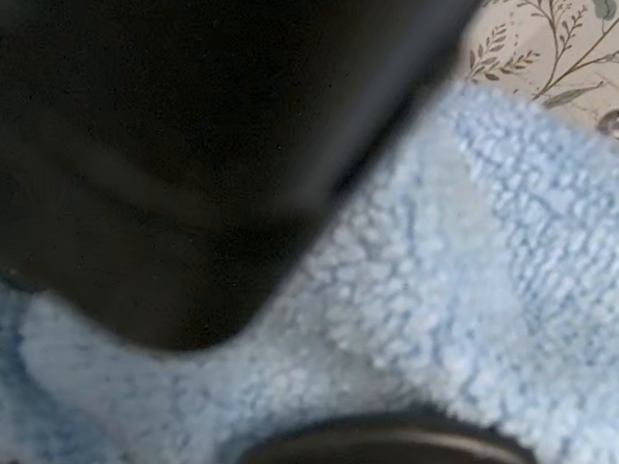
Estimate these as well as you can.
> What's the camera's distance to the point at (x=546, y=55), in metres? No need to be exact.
0.41 m
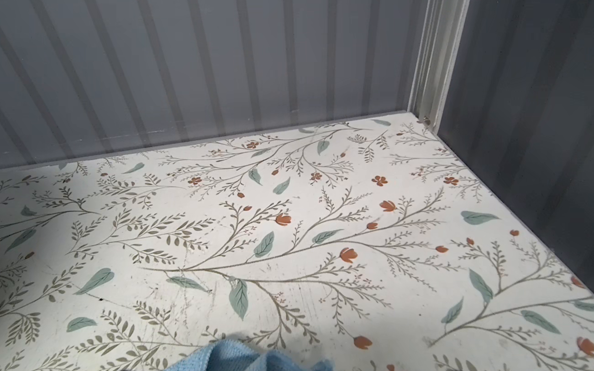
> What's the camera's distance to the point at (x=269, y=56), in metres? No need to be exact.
0.41 m
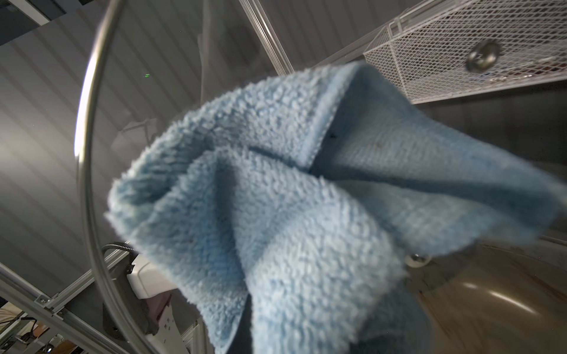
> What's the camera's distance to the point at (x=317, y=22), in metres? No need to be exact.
0.54 m
